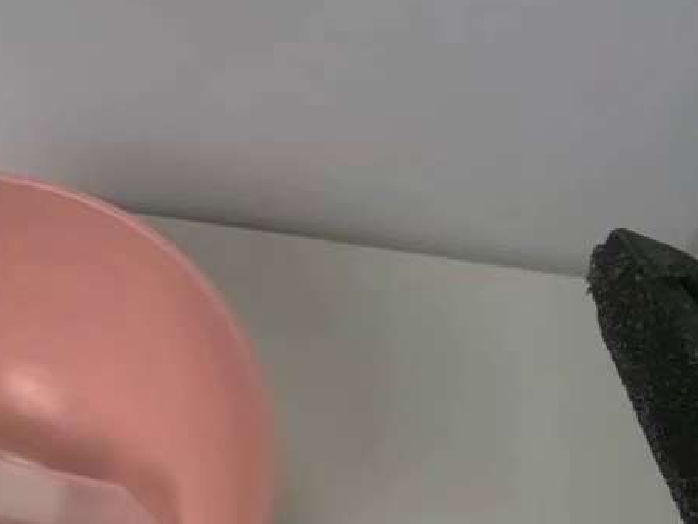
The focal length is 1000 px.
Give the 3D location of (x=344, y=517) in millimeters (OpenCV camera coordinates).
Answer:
(-2, 72, 285)

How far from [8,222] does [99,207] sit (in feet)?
0.09

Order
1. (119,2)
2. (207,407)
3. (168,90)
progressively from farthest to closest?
(168,90) > (119,2) > (207,407)

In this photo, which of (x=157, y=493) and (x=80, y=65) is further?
(x=80, y=65)

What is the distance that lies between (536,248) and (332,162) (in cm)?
7.9

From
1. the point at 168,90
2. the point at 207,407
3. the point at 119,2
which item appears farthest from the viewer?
the point at 168,90

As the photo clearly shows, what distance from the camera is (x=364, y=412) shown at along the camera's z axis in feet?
1.01

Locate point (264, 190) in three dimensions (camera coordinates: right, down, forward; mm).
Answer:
(-30, -24, 340)

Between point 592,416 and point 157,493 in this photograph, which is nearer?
point 157,493

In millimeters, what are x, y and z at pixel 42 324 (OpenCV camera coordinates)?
(-83, 17, 260)

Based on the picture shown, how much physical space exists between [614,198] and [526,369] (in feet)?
0.20

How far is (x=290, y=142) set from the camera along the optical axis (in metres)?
0.33

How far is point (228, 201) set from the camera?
34.4 cm

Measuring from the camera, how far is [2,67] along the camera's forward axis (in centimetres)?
29.8

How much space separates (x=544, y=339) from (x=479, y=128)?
7.2 cm

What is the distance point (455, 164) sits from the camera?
0.33m

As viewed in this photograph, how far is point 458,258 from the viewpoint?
36.4cm

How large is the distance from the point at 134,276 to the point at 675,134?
0.565ft

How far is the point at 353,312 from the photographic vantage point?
0.33 metres

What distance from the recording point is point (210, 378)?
23.5 cm

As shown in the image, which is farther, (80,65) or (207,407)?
(80,65)

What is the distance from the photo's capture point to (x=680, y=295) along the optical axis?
0.11 metres

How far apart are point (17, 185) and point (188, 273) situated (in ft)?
0.17
